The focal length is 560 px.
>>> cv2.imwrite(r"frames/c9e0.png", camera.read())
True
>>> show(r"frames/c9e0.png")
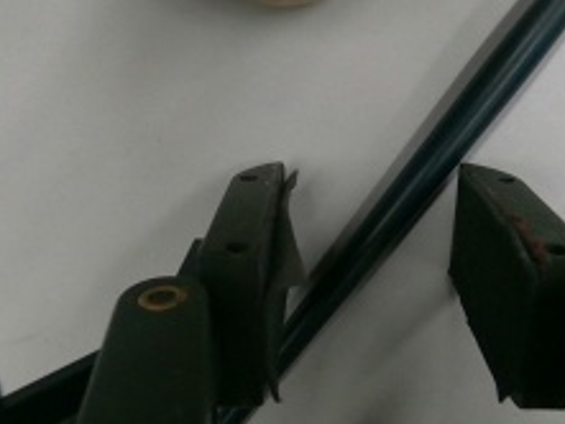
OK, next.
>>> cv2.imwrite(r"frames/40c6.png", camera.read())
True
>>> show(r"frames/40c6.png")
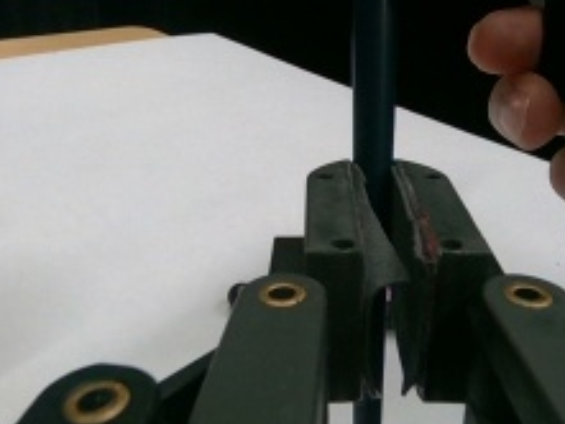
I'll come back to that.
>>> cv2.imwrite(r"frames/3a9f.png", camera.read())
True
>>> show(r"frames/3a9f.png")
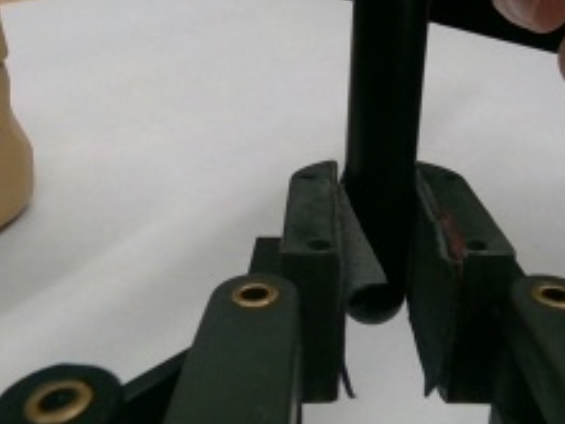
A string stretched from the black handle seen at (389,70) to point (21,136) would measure 162 mm.
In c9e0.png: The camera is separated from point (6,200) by 112 mm.
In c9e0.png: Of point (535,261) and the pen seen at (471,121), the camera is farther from the pen seen at (471,121).
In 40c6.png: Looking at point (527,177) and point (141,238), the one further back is point (527,177).
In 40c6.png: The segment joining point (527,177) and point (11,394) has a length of 371 mm.
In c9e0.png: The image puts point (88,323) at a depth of 114 mm.
